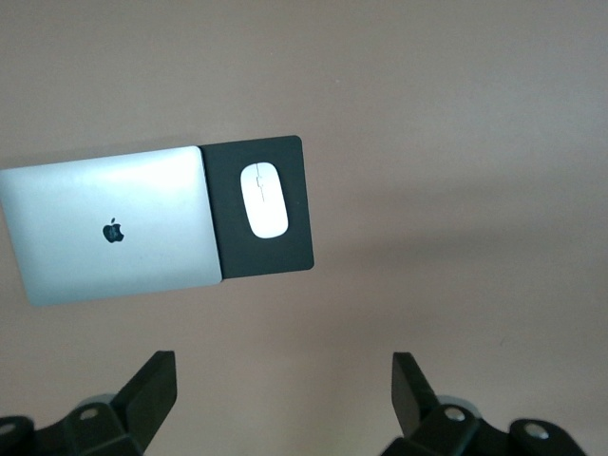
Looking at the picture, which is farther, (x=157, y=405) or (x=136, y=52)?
(x=136, y=52)

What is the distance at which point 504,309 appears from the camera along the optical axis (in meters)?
0.61

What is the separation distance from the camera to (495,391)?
0.64 metres

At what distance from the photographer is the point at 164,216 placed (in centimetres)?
55.2

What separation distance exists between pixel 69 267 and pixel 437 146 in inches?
23.38

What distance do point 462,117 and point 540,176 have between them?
0.523 ft

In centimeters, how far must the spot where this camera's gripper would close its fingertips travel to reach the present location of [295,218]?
41.6

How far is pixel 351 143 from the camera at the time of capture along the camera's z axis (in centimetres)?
55.7

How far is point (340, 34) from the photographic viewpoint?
1.737 feet

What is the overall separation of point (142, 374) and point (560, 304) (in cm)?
69.3

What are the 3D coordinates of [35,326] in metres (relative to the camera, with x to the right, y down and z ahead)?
(-0.435, 0.151, 0.585)

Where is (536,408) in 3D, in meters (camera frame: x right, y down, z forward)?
(0.407, 0.313, 0.648)

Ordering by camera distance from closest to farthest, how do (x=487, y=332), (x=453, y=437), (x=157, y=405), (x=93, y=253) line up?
1. (x=453, y=437)
2. (x=157, y=405)
3. (x=93, y=253)
4. (x=487, y=332)

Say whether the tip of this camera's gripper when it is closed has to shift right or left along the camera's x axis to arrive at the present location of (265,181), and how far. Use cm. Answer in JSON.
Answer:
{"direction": "left", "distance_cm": 5.1}

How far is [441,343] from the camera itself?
61.9cm

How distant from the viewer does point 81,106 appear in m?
0.53

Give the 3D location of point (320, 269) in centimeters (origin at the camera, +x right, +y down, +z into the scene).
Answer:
(2.2, 5.9, 58.8)

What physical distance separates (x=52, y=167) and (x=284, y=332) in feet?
1.41

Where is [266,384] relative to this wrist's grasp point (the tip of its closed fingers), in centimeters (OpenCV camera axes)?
(-5.8, 19.4, 45.4)

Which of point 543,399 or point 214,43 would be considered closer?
point 214,43

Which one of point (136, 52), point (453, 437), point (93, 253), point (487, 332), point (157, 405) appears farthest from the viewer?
point (487, 332)

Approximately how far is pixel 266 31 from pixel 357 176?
0.25 meters

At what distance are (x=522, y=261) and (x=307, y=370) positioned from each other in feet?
1.31

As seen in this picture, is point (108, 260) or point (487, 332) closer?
point (108, 260)

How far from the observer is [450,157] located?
56.6cm

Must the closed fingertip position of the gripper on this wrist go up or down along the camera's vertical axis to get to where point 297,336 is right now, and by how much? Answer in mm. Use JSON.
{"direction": "down", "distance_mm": 110}

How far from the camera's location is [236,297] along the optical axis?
1.937 ft
